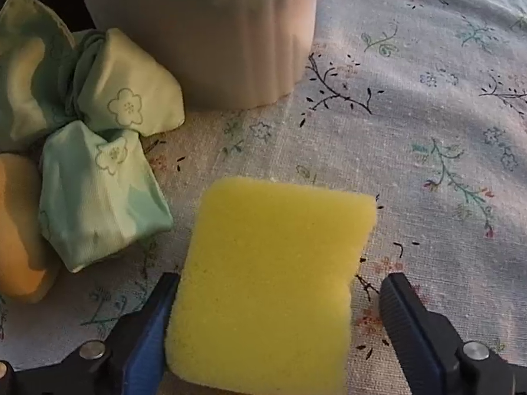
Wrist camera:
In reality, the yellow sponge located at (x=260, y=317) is 0.049m wide.
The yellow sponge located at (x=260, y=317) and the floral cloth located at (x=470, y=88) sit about 0.154m from each other.
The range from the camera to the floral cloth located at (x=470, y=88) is 0.167m.
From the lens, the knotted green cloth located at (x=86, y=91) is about 0.111m away.
